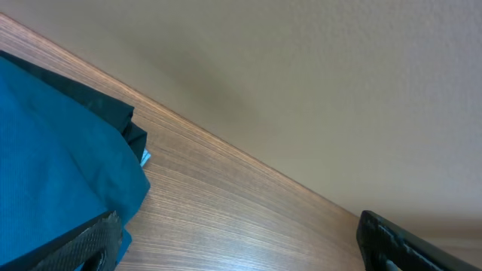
Where does the blue fabric at 49,200 sit, left or right, with respect to the gripper? Answer: Left, that's it.
How far ahead of your fingertips is the blue fabric at 49,200, counting only the way the gripper faces? Answer: 64 mm along the approach axis.
